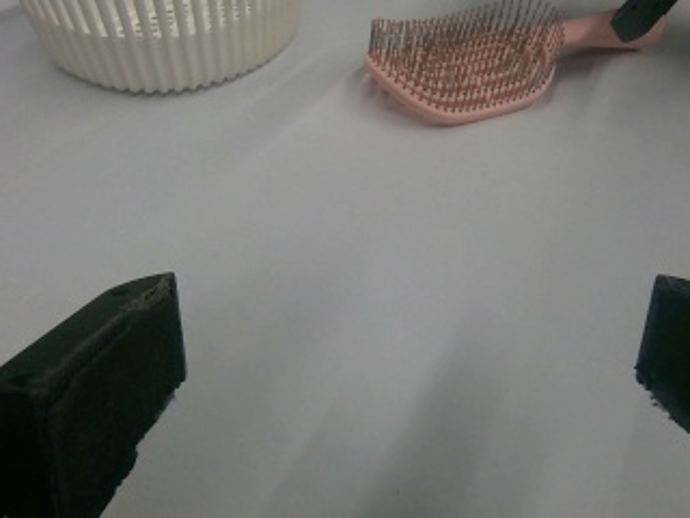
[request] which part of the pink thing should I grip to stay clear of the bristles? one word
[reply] Handle
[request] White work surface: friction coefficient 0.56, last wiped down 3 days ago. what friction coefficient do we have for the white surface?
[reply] The white surface's friction coefficient is 0.56.
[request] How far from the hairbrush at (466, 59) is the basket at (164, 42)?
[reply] roughly 165 mm
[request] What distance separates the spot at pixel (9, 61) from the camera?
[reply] roughly 258 mm
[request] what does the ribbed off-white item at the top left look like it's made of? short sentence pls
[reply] It looks like it's made of plastic.
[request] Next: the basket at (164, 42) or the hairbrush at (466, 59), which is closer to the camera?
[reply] the basket
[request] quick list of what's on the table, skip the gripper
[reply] ribbed off-white basket, pink hairbrush
